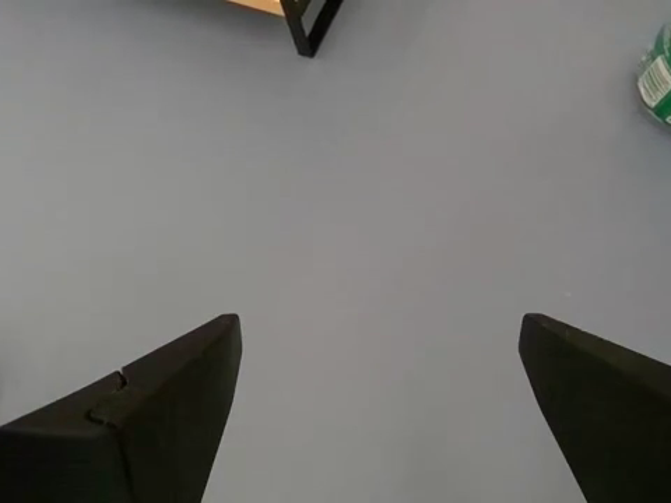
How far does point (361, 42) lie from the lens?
0.295 m

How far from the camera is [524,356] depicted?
10.5 centimetres

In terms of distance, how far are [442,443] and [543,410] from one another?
0.154m

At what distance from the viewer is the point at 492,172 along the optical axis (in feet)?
0.864

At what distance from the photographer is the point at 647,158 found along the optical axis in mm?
252

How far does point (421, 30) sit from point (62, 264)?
0.275 m

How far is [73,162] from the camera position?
0.304 metres

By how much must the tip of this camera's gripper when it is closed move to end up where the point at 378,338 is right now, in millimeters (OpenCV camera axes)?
(13, 29, 142)

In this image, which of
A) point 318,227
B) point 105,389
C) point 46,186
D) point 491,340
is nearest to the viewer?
point 105,389

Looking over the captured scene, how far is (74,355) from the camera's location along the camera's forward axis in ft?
0.895

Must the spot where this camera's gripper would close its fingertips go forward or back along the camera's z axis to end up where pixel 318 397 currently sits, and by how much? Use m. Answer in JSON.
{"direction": "forward", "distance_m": 0.140}

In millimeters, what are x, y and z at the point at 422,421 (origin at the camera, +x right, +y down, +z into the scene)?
(47, 90, 239)

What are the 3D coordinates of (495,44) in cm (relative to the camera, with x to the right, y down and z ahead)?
(10.0, -13.0, 28.1)

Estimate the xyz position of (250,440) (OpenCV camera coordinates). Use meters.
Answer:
(-0.047, 0.105, 0.249)

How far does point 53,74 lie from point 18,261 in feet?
0.448

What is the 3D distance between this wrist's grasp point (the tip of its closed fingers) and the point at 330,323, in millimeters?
150

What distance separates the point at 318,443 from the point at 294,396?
0.028 m

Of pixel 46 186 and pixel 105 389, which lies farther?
pixel 46 186

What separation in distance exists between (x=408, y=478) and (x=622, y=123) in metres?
0.232

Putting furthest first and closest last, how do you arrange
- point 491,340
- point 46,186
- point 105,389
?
point 46,186
point 491,340
point 105,389

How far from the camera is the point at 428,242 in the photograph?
0.260 meters

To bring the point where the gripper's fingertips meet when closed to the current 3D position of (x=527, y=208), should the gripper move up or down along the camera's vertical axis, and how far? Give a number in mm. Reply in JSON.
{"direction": "up", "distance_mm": 44}

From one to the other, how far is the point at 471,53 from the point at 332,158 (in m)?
0.110

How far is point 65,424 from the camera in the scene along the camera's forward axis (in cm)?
5.8

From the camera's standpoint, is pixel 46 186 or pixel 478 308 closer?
pixel 478 308

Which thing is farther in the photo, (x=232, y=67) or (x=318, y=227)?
(x=232, y=67)

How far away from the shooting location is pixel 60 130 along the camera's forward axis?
1.020ft
